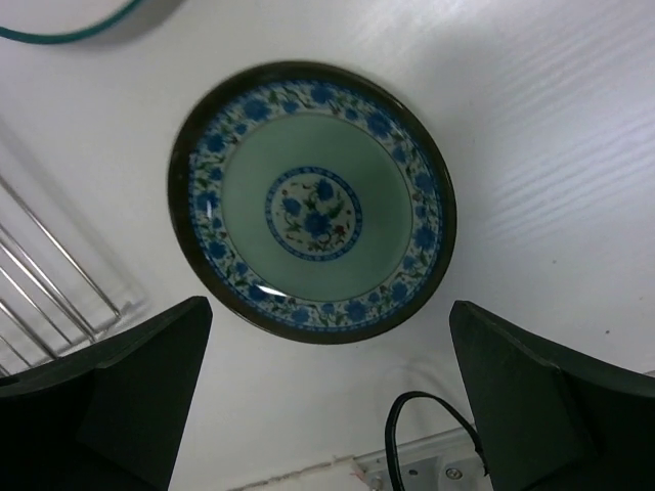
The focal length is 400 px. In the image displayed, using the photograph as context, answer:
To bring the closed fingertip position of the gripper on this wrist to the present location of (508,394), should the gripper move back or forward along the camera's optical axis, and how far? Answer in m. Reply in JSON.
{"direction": "back", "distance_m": 0.048}

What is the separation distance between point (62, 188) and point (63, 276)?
0.233 feet

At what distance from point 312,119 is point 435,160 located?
2.44 inches

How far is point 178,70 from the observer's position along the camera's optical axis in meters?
0.200

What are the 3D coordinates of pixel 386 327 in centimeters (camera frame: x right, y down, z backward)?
(2.8, 4.2, -22.0)

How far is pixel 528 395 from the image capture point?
3.56 inches

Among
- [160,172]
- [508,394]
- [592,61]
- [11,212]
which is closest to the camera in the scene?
[508,394]

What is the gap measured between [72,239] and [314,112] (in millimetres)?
193

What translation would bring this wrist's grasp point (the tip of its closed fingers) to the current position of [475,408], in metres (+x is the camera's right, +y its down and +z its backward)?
(0.046, 0.028, 0.024)

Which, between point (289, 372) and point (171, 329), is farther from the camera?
point (289, 372)

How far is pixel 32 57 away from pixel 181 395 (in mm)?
211

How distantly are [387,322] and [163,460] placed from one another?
0.135 meters

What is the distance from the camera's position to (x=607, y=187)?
177 millimetres

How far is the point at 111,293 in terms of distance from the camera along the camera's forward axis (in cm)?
28.1

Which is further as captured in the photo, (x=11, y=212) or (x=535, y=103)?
(x=11, y=212)

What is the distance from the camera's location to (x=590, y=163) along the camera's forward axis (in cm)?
17.4

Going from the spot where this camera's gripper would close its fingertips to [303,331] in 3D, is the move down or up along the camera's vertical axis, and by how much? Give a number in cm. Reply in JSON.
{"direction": "down", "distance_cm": 2.6}

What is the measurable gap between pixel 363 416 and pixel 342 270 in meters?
0.115

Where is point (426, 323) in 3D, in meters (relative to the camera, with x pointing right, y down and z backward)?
(0.052, 0.042, -0.230)

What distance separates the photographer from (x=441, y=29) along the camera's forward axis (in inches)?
6.54

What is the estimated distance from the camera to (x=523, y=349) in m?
0.094

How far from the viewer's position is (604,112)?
0.165 metres

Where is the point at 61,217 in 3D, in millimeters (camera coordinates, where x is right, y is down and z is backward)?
(-179, -22, -261)

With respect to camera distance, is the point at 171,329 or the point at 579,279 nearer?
the point at 171,329

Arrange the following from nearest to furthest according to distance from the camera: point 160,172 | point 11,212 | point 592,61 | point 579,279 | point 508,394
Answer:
point 508,394 → point 592,61 → point 579,279 → point 160,172 → point 11,212

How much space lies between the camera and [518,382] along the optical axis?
0.313 ft

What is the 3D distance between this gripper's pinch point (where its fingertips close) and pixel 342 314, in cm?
8.5
